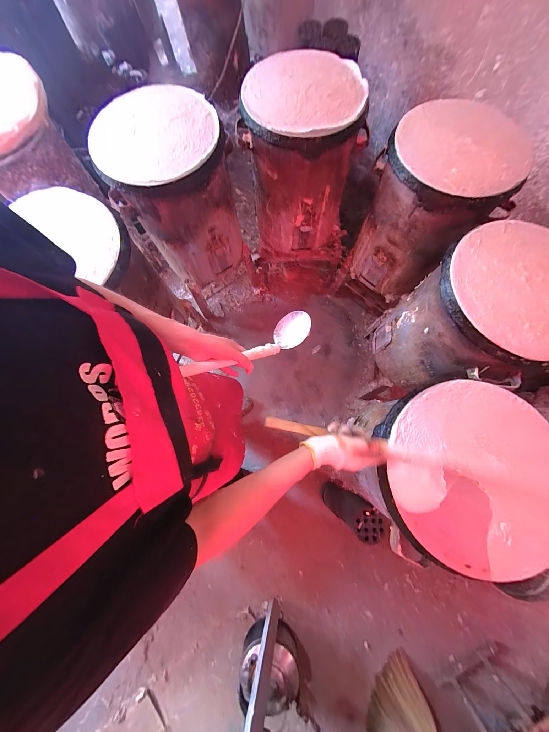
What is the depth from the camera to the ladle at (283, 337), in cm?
50.9
